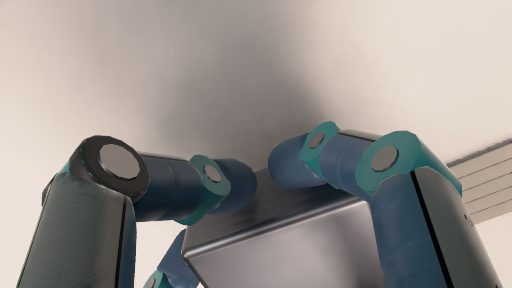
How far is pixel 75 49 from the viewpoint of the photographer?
0.14 m

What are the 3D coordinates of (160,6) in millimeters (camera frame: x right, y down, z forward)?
(-34, -48, 130)

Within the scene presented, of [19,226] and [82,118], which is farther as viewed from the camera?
[19,226]

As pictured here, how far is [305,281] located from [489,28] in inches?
4.43

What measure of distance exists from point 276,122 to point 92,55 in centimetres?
7.5

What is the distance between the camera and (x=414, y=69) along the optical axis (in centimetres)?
14.3

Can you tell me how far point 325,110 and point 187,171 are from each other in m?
0.08

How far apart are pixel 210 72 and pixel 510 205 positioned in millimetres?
152

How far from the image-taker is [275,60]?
14.0cm

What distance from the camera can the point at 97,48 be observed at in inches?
5.38

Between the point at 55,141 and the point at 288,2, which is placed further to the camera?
the point at 55,141

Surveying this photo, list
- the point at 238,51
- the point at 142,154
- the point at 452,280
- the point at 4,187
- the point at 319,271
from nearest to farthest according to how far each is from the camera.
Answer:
the point at 452,280, the point at 142,154, the point at 319,271, the point at 238,51, the point at 4,187

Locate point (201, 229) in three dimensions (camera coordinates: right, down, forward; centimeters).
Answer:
(-1.7, 2.7, 11.6)

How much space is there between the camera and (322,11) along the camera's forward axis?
132mm

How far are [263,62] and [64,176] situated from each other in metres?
0.09

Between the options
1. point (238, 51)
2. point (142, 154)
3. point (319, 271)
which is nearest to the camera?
point (142, 154)

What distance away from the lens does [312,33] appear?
135 millimetres

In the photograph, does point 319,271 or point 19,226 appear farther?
point 19,226

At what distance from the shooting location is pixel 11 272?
194 mm

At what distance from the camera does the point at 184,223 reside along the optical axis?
95 mm

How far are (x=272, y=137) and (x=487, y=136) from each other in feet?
0.30

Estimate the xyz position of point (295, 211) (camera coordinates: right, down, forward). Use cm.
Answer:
(1.1, 1.9, 10.5)

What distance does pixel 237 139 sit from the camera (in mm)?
157
